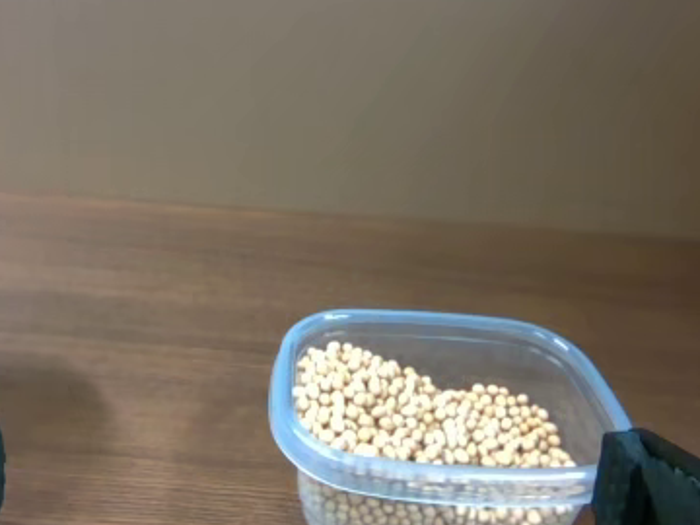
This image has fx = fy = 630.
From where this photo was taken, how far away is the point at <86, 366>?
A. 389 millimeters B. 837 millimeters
A
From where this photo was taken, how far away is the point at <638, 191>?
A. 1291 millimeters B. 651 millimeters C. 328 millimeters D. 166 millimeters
B
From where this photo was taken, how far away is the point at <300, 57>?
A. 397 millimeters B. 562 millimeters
B
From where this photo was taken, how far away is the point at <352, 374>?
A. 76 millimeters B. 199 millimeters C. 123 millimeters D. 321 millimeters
D
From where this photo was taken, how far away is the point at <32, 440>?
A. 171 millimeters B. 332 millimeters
B
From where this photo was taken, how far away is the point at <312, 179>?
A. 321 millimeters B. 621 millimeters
B
